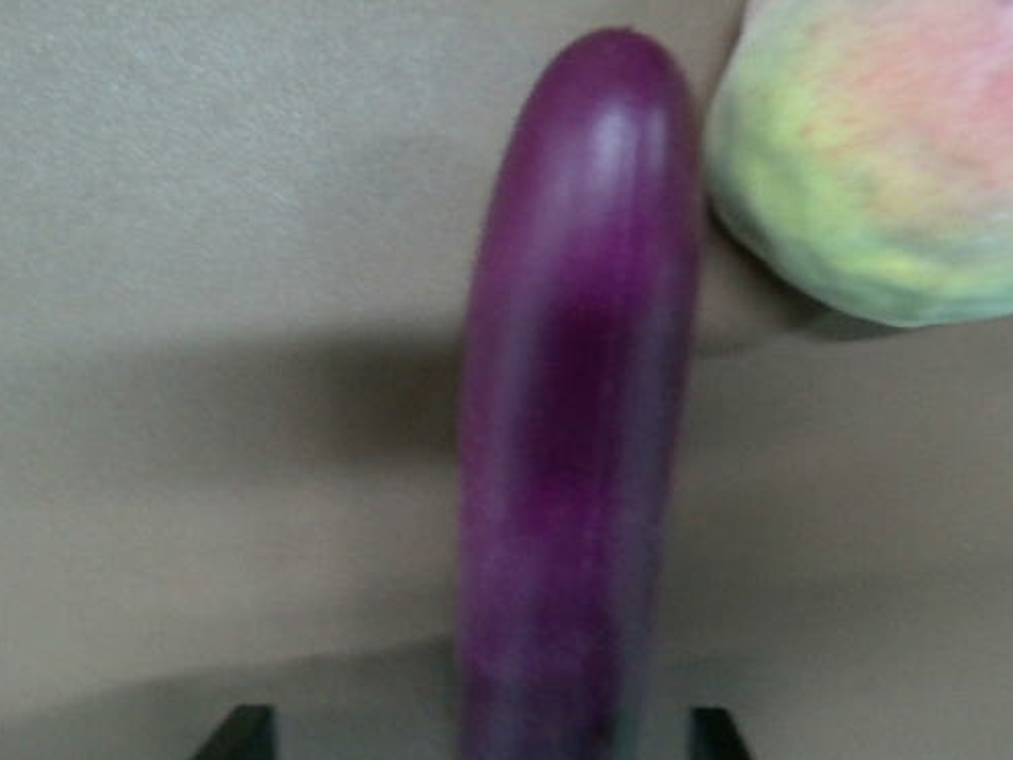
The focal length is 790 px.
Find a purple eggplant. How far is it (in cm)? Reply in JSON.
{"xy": [589, 262], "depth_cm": 12.4}
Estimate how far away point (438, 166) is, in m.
0.16
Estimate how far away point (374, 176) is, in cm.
15.5
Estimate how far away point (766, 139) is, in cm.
13.1
